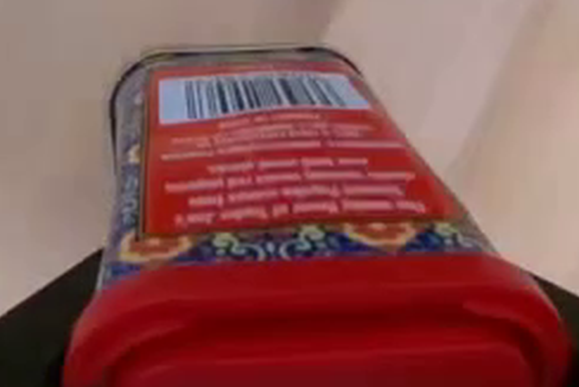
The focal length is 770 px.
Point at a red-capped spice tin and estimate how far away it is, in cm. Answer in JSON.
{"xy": [319, 352], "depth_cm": 6.2}
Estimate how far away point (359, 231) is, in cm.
7.3
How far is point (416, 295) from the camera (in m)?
0.064
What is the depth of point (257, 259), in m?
0.068
